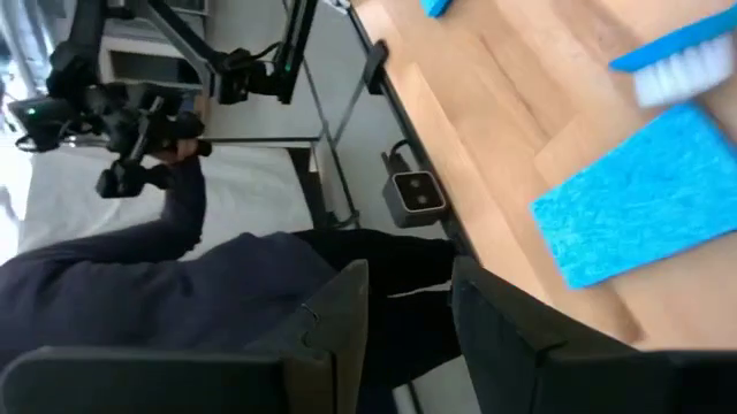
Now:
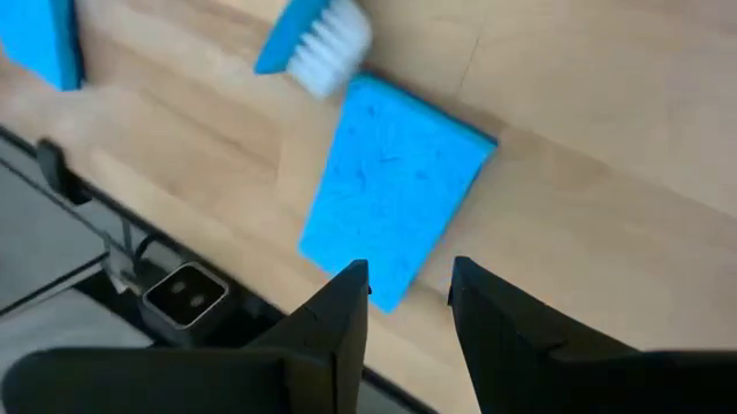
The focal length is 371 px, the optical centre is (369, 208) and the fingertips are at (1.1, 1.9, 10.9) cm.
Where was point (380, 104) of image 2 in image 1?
[692, 131]
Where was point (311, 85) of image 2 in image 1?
[645, 93]
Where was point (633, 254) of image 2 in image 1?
out of view
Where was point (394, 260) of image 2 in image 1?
[608, 254]
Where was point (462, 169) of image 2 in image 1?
[730, 215]
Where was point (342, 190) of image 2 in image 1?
[604, 181]
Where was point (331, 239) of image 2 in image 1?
[564, 212]
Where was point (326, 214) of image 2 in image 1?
[575, 191]
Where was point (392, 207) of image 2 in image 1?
[638, 213]
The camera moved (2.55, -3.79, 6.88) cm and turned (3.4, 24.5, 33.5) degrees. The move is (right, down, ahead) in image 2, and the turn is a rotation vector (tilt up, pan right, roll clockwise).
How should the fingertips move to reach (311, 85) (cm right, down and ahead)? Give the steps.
In image 1: (645, 93)
Lens distortion: small
With the camera's turn undone = (645, 93) rotated by (-3.4, -24.5, -33.5) degrees = (373, 61)
Parallax in x = 373 - 311 = 62 px
Pixels from centre = 373 - 369 = 4 px
Depth = (focal length * move right - pixels from centre * move ahead) / parallax = (371 * 2.55 - 4 * 6.88) / 62 = (946.05 - 27.52) / 62 = 918.53 / 62 = 14.8 cm
Right of the camera = (x - centre x) * depth / focal length = (311 - 369) * 14.8 / 371 = -2.3 cm
Down from the camera = (y - centre y) * depth / focal length = (85 - 208) * 14.8 / 371 = -4.9 cm
Offset = (right, down, depth) - fingertips = (-2.3, -4.9, 14.8) - (1.1, 1.9, 10.9) = (-3.4, -6.8, 3.9) cm
Between the fingers? no
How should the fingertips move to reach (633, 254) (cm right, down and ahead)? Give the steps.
In image 1: out of view, so can't triangulate
Depth by eye ≈ 14.2 cm
Right of the camera = (x - centre x) * depth / focal length = (633 - 369) * 14.2 / 371 = 10.1 cm
Down from the camera = (y - centre y) * depth / focal length = (254 - 208) * 14.2 / 371 = 1.8 cm
Offset = (right, down, depth) - fingertips = (10.1, 1.8, 14.2) - (1.1, 1.9, 10.9) = (9.0, -0.1, 3.3) cm
Between the fingers? no
